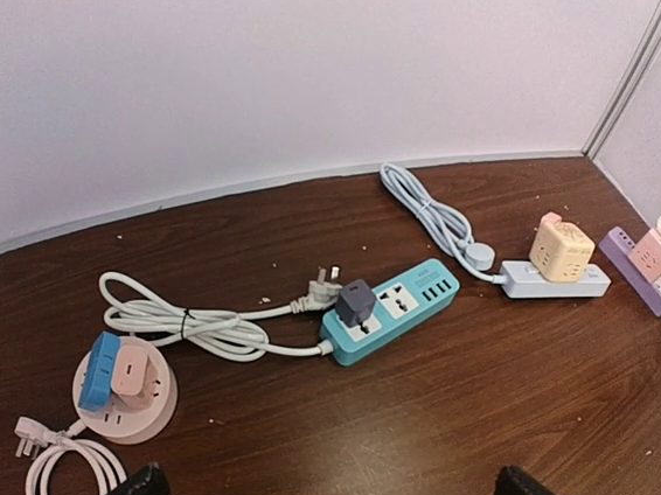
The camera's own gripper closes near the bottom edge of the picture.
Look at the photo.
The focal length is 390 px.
In the approach direction, what's the distance between the fingertips and the cube at <563, 249> in meters? Answer: 0.319 m
left or right of the jaws: the cube at <563, 249> Answer: Right
